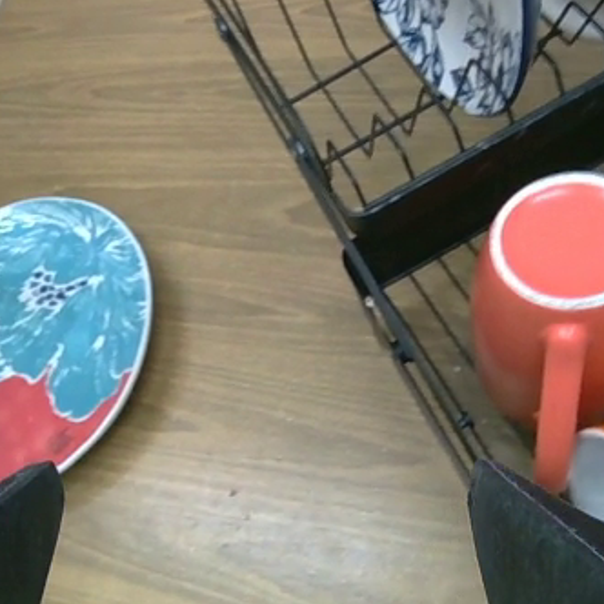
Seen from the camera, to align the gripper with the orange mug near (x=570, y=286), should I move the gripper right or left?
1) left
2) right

2

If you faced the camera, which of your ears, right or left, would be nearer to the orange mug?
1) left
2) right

1

